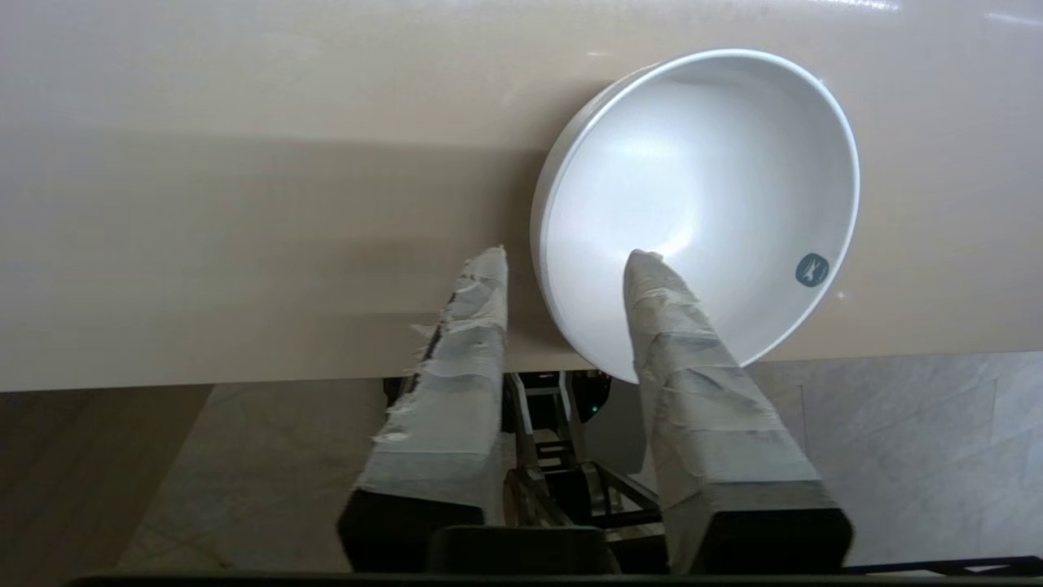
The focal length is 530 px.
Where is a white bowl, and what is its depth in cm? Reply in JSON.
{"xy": [701, 168], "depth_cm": 21.5}
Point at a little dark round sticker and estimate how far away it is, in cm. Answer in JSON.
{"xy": [812, 267], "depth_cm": 19.5}
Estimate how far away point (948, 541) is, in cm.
212.9
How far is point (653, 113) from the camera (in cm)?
19.8
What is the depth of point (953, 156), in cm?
27.4
